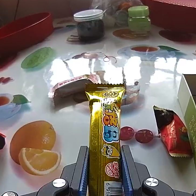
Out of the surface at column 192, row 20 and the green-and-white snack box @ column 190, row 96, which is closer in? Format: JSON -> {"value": "green-and-white snack box @ column 190, row 96"}
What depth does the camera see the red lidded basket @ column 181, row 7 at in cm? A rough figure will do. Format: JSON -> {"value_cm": 33}
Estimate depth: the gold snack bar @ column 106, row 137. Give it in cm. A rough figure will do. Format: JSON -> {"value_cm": 11}
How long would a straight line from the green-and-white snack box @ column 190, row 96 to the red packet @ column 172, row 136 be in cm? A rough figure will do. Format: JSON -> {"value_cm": 5}
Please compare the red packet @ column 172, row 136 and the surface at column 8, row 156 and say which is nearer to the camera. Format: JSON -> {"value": "red packet @ column 172, row 136"}
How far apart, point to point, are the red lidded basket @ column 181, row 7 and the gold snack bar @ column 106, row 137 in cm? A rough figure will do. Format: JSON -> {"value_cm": 38}
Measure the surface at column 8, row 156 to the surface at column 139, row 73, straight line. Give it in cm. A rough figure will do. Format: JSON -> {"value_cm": 22}
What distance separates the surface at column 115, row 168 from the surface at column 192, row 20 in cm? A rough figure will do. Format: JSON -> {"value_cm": 41}
